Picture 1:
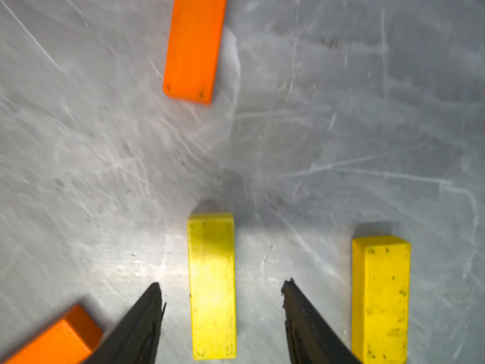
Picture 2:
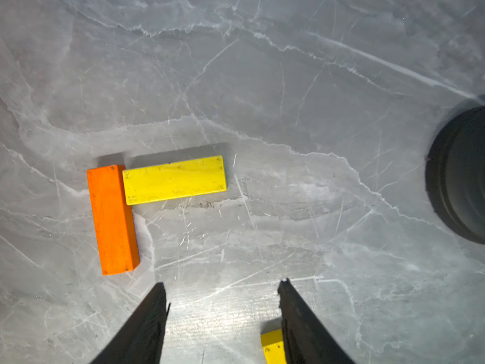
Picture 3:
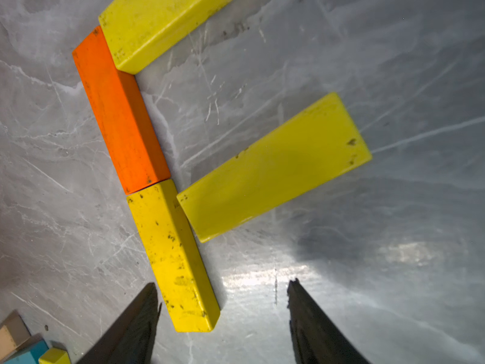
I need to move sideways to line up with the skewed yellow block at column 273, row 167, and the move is 22 millimeters right.
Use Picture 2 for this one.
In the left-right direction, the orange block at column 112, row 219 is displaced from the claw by 99 millimeters left.
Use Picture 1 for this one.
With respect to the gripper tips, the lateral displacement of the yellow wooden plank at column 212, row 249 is 8 millimeters left.
